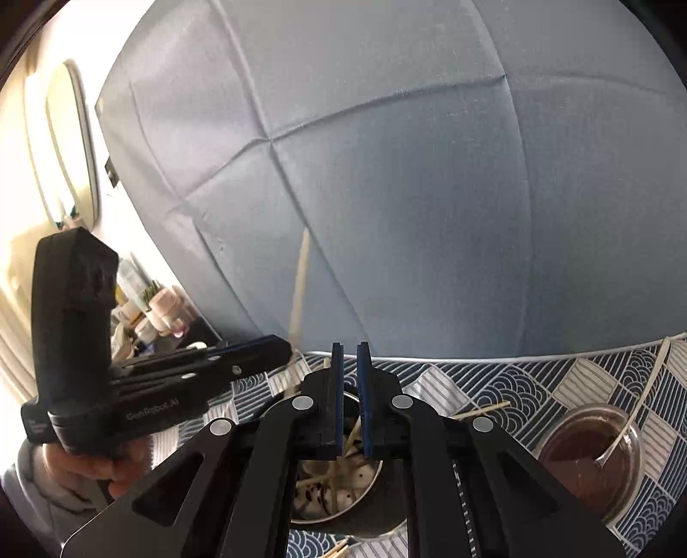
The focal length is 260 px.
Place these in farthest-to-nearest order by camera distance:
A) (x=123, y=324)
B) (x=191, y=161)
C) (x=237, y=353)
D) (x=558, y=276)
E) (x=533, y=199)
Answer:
1. (x=123, y=324)
2. (x=191, y=161)
3. (x=558, y=276)
4. (x=533, y=199)
5. (x=237, y=353)

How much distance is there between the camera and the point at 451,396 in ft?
0.934

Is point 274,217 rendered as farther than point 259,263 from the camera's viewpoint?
No

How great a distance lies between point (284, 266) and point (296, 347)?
178 mm

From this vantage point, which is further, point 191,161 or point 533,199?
point 191,161

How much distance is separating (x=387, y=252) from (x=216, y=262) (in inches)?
10.42

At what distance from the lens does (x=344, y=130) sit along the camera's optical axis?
0.607 feet

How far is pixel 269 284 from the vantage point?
35.0 centimetres

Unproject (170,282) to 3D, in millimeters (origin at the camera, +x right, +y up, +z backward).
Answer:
(-382, 7, -497)

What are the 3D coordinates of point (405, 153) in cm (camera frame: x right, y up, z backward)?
(4.8, 10.1, -18.1)

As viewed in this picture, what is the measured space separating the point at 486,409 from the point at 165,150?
52.2 cm

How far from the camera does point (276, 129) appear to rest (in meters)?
0.202

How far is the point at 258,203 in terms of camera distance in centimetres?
26.4

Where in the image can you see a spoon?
(628,425)

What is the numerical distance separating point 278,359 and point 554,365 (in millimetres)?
325

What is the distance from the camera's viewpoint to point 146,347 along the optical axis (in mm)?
505

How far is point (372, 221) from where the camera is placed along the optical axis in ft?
0.758

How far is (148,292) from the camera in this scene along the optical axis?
511mm
